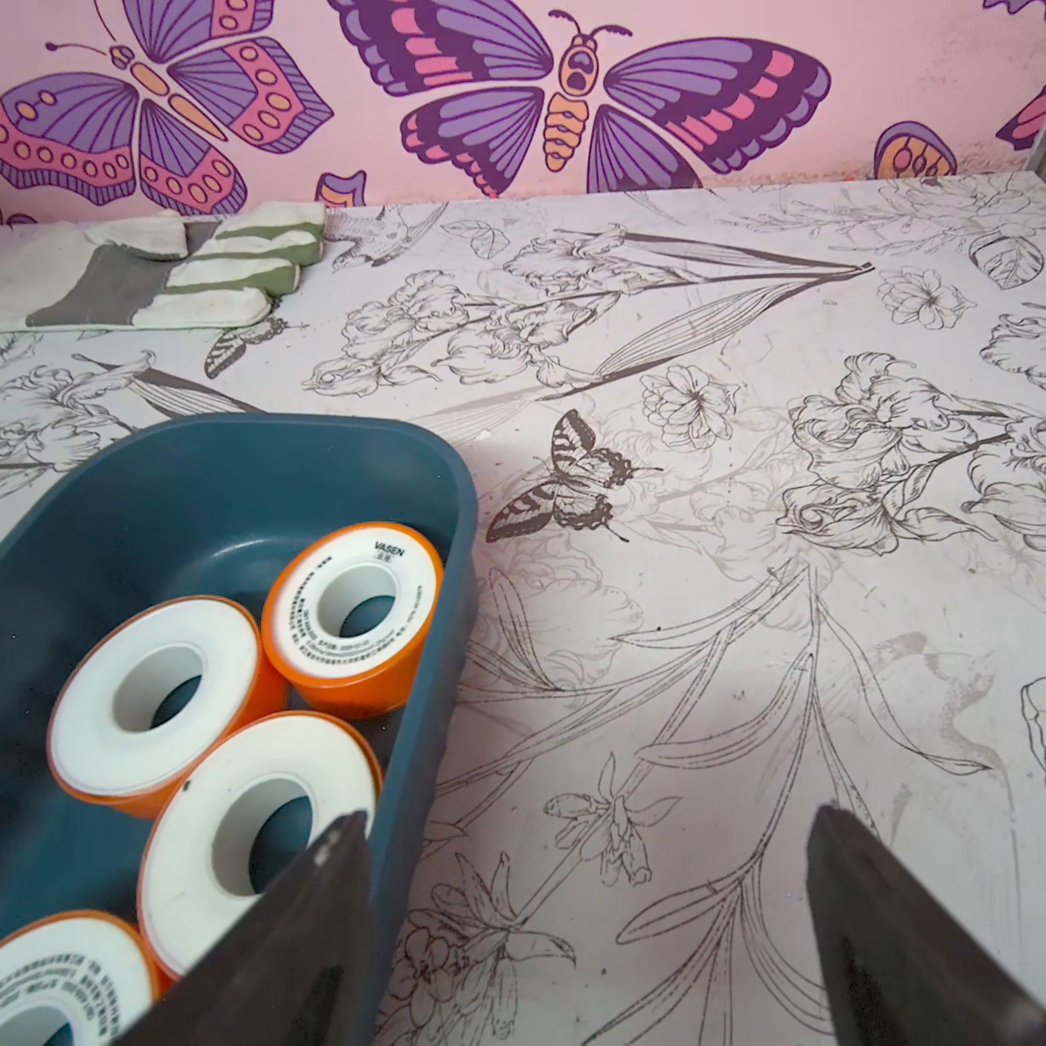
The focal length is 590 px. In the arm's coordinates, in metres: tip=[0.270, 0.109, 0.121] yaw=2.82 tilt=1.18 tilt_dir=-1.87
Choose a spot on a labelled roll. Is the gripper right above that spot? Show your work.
Labelled roll: pixel (119, 760)
Spot straight below the gripper: (615, 952)
Offset right in the image ≈ -0.160 m
Offset up in the image ≈ 0.045 m
Image right, in the arm's axes = (cos(yaw), sin(yaw)) = (cos(2.82), sin(2.82)) = (-0.949, 0.316)
Image up, in the arm's axes = (-sin(yaw), cos(yaw)) = (-0.316, -0.949)
Move = offset right × image right + offset up × image up = -0.160 × (-0.949, 0.316) + 0.045 × (-0.316, -0.949) = (0.138, -0.093) m
Target = tip + move = (0.270, 0.109) + (0.138, -0.093) = (0.408, 0.016) m
Length of the move = √(0.138² + (-0.093)²) = 0.166 m
Lined up (within 0.02 m)? 0.166 ≥ 0.02, so no
